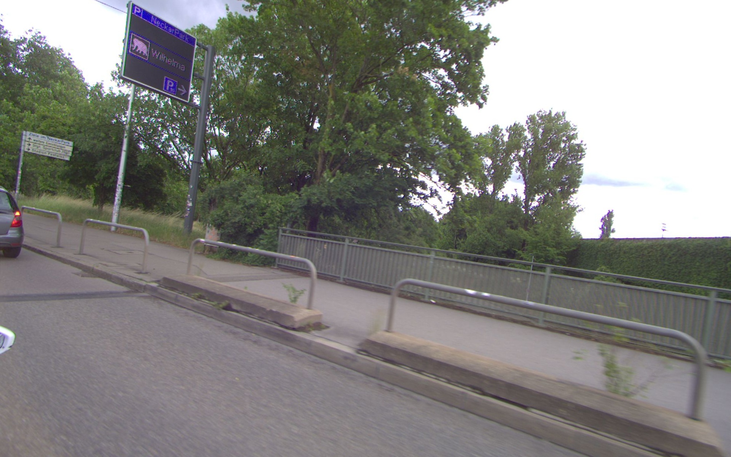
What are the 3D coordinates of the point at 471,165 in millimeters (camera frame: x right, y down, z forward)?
(3572, -2407, 12919)

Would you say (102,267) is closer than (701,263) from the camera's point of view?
Yes

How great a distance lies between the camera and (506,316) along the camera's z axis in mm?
7941

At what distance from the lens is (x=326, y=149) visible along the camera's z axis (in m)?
12.3

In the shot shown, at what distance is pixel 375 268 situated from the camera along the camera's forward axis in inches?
383

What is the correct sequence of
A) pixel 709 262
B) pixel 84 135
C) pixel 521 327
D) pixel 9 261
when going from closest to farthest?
pixel 521 327
pixel 9 261
pixel 84 135
pixel 709 262

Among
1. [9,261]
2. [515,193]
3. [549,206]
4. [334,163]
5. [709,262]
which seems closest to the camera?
[9,261]

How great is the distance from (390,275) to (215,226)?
6125 millimetres

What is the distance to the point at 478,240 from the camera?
160 ft

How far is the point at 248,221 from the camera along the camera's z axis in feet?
38.0

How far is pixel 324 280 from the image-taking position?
10.1 meters

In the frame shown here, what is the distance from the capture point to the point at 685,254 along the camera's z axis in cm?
2355

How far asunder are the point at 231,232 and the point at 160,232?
5646 mm

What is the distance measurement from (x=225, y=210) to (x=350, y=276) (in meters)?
4.92

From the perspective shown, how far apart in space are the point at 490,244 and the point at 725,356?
44320 millimetres

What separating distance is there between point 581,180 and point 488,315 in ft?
148

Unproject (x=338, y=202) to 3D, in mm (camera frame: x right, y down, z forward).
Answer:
(-884, -1080, 11663)

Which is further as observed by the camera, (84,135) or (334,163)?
(84,135)

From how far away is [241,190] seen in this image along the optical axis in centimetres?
1246

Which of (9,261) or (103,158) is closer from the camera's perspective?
(9,261)

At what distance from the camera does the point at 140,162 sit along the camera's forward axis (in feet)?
53.9

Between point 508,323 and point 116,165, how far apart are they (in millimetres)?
18482

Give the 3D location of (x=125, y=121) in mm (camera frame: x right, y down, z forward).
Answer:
(-10817, -5052, 16815)
